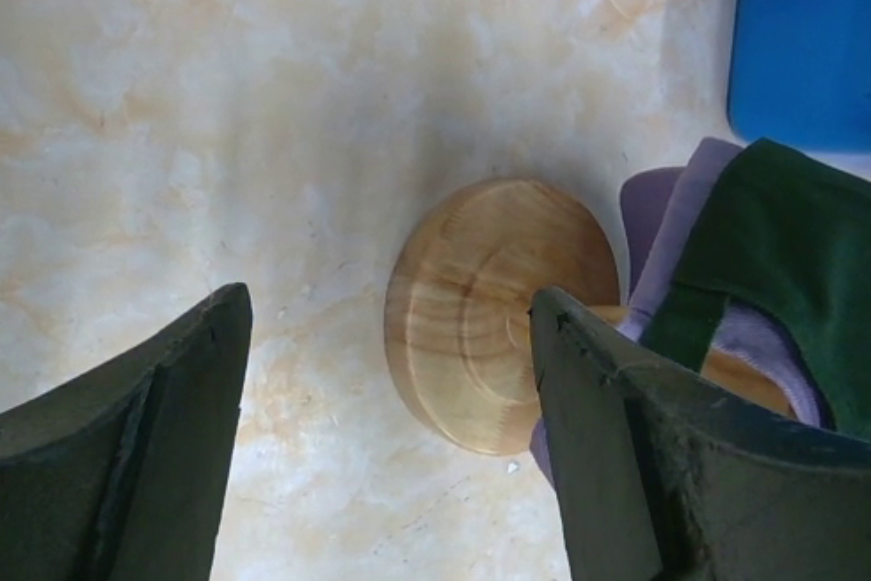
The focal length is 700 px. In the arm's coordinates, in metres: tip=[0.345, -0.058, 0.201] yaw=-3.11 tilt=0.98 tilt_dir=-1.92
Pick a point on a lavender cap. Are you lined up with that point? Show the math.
Lavender cap: at (667, 233)
Spot straight below the gripper: (197, 262)
Offset right in the image ≈ 0.110 m
Offset up in the image ≈ 0.014 m
Image right, in the arm's axes = (cos(yaw), sin(yaw)) = (cos(-3.11), sin(-3.11)) = (-1.000, -0.032)
Image up, in the arm's axes = (-sin(yaw), cos(yaw)) = (0.032, -1.000)
Move = offset right * image right + offset up * image up = 0.110 * (-1.000, -0.032) + 0.014 * (0.032, -1.000) = (-0.110, -0.018) m
Target = tip + move = (0.345, -0.058) + (-0.110, -0.018) = (0.235, -0.076) m
Length of the move = sqrt((-0.110)^2 + (-0.018)^2) = 0.111 m
Lined up (within 0.02 m)? 0.111 >= 0.02, so no
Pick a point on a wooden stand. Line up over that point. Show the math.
Wooden stand: at (500, 315)
Spot straight below the gripper: (197, 262)
Offset right in the image ≈ 0.155 m
Offset up in the image ≈ -0.033 m
Image right, in the arm's axes = (cos(yaw), sin(yaw)) = (cos(-3.11), sin(-3.11)) = (-1.000, -0.032)
Image up, in the arm's axes = (-sin(yaw), cos(yaw)) = (0.032, -1.000)
Move = offset right * image right + offset up * image up = 0.155 * (-1.000, -0.032) + (-0.033) * (0.032, -1.000) = (-0.156, 0.028) m
Target = tip + move = (0.345, -0.058) + (-0.156, 0.028) = (0.189, -0.030) m
Length of the move = sqrt((-0.156)^2 + 0.028^2) = 0.158 m
Lined up before the move (within 0.02 m)? 0.158 >= 0.02, so no
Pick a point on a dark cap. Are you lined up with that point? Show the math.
Dark cap: at (825, 272)
Spot straight below the gripper: (197, 262)
Offset right in the image ≈ 0.131 m
Offset up in the image ≈ 0.003 m
Image right, in the arm's axes = (cos(yaw), sin(yaw)) = (cos(-3.11), sin(-3.11)) = (-1.000, -0.032)
Image up, in the arm's axes = (-sin(yaw), cos(yaw)) = (0.032, -1.000)
Move = offset right * image right + offset up * image up = 0.131 * (-1.000, -0.032) + 0.003 * (0.032, -1.000) = (-0.131, -0.007) m
Target = tip + move = (0.345, -0.058) + (-0.131, -0.007) = (0.214, -0.065) m
Length of the move = sqrt((-0.131)^2 + (-0.007)^2) = 0.131 m
Lined up (within 0.02 m)? 0.131 >= 0.02, so no
